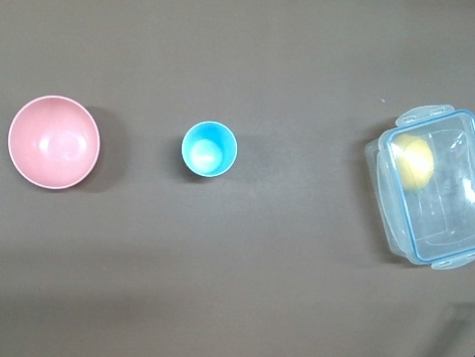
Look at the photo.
1. The gripper's maximum opening is 7.3 centimeters. Is the pink bowl at (53, 137) narrow enough to go between the fingers?
(A) No (B) Yes
(A) No
2. Is the blue bowl at (209, 145) to the left or right of the pink bowl at (53, 137) in the image?
(A) left (B) right
(B) right
